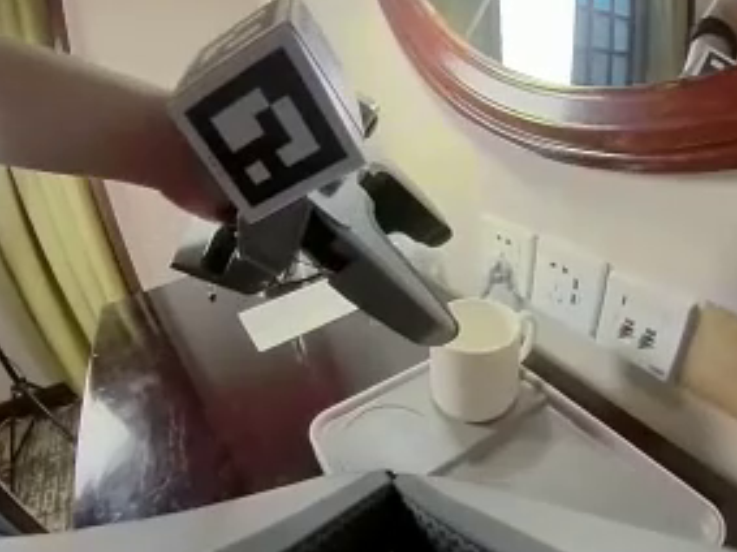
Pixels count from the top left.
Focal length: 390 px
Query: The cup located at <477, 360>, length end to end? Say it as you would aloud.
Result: Twelve centimetres.
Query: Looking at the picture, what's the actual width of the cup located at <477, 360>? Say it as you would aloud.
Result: Eight centimetres.
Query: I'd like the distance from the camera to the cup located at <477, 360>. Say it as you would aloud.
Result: Thirty-two centimetres.
